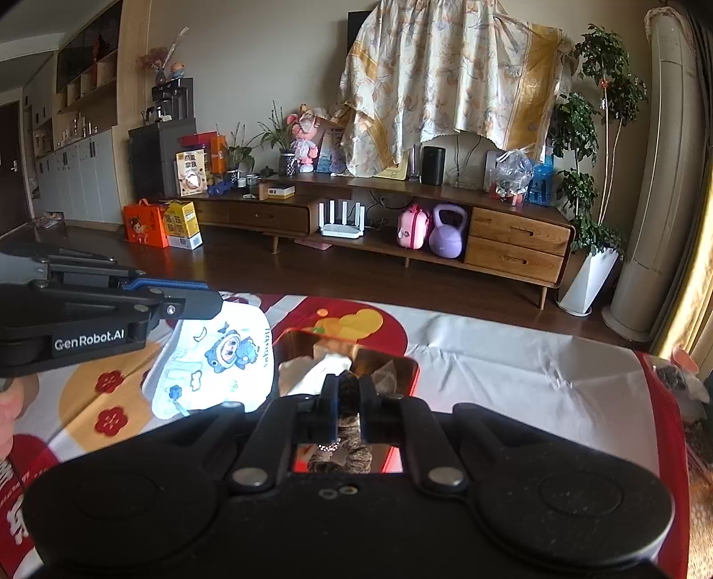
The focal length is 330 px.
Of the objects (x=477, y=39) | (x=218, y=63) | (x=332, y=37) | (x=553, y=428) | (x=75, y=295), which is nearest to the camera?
(x=75, y=295)

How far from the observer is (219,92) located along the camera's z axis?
1861mm

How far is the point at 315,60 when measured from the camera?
62.09 inches

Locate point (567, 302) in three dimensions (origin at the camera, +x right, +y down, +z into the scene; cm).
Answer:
(113.8, -0.7, 146.5)

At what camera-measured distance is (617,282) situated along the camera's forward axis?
1.373 metres

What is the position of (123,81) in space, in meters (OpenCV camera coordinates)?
(-1.878, -1.845, 1.791)

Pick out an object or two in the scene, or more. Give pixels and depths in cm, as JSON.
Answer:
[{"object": "table", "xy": [513, 369], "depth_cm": 45.0}, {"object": "red tin", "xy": [412, 372], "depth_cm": 38.2}]

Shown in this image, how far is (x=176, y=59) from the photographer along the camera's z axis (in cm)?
178.2

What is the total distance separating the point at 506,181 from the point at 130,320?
163.9 cm

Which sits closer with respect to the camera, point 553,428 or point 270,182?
point 553,428

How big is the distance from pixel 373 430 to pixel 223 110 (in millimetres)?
2459

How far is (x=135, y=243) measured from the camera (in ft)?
7.095

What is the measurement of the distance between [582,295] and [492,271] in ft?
1.701

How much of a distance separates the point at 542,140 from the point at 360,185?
3.115 ft

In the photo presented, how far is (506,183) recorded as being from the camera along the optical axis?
54.98 inches

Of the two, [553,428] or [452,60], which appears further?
[452,60]

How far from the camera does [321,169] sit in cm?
186.7

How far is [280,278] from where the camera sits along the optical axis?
1.720 m
